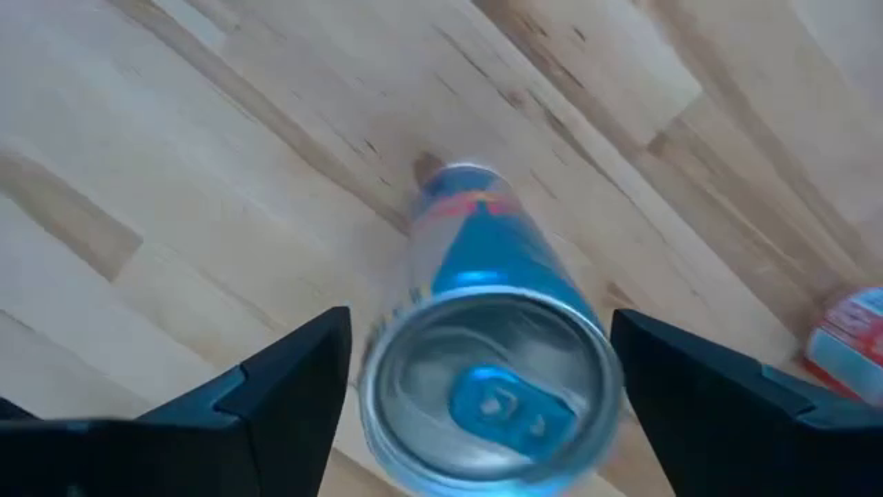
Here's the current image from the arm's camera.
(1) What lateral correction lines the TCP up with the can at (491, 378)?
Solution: 2 millimeters left
